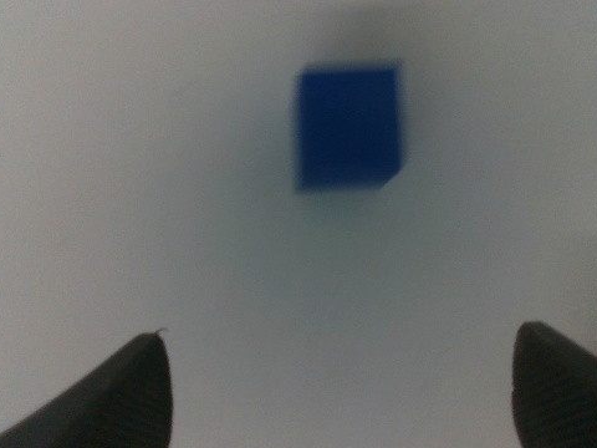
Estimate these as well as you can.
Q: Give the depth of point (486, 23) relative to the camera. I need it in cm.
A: That's 32.9 cm.
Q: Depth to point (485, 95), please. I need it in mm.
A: The camera is 324 mm from point (485, 95).
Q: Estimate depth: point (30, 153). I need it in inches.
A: Around 12.2 in.
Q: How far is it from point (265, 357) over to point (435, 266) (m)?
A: Somewhere around 0.107 m.
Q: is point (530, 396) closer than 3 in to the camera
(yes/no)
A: no
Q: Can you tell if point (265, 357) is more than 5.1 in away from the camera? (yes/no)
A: yes
